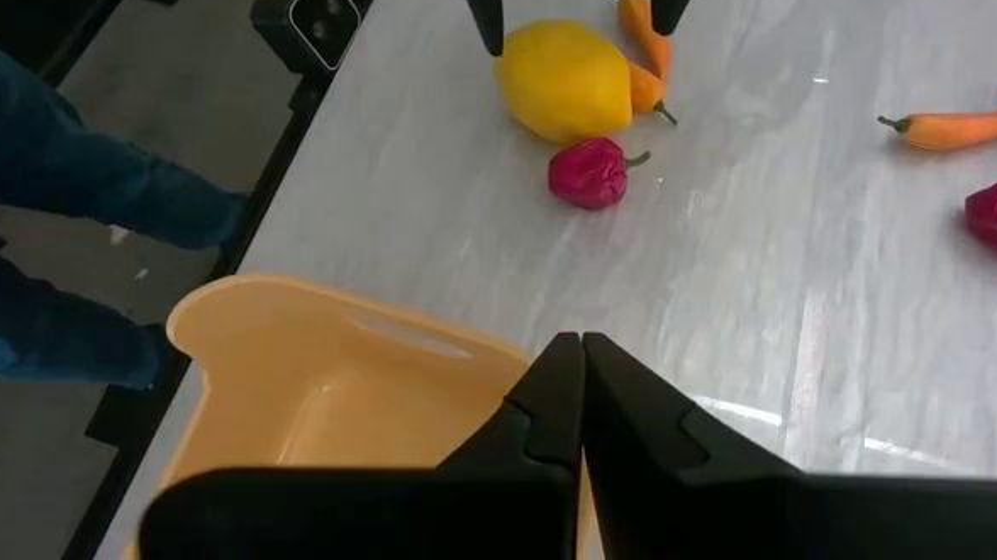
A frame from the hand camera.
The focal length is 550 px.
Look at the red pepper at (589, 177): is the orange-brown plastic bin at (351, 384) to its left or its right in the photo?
left
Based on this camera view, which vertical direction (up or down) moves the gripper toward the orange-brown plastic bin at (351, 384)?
down
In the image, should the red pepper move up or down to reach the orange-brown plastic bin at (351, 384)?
down
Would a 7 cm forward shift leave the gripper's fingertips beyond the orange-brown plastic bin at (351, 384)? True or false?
false
